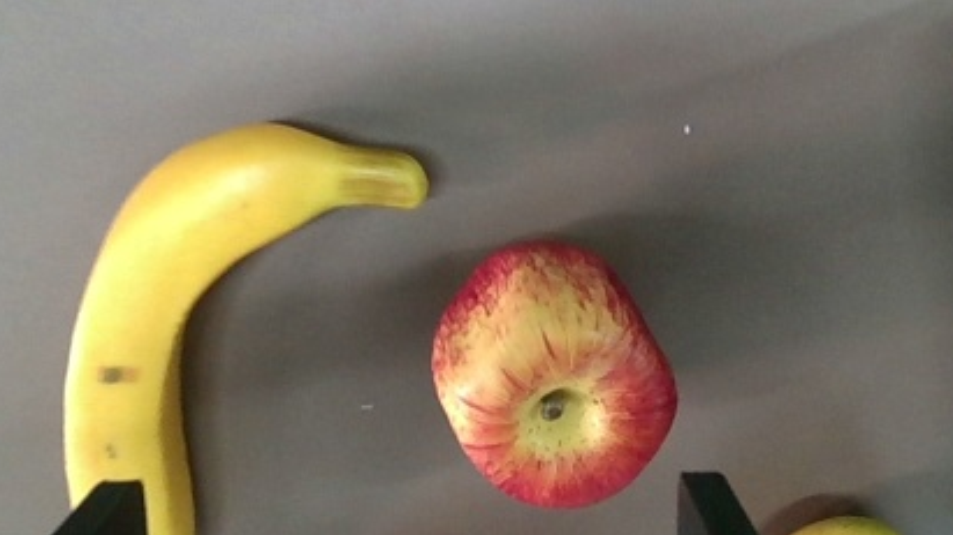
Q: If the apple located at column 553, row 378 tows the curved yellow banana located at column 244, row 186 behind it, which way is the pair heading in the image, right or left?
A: right
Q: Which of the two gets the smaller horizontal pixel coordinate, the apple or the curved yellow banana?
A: the curved yellow banana
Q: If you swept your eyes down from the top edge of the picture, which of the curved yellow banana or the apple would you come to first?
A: the curved yellow banana
